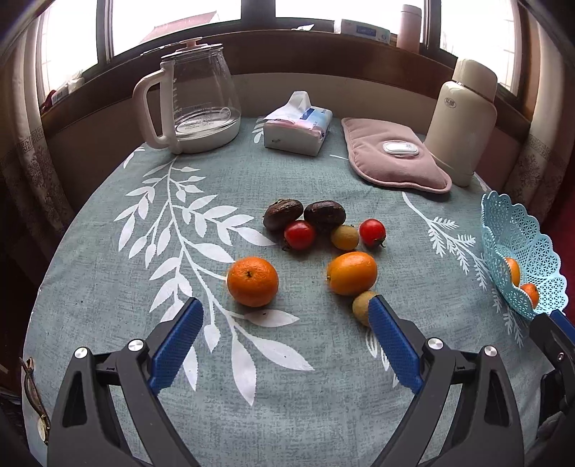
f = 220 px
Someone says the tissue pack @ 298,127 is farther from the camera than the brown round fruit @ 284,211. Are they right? Yes
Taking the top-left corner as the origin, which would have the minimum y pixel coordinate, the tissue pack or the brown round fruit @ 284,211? The tissue pack
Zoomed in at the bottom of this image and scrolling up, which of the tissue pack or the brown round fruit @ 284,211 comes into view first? The brown round fruit
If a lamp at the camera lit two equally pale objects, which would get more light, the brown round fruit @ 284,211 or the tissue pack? The brown round fruit
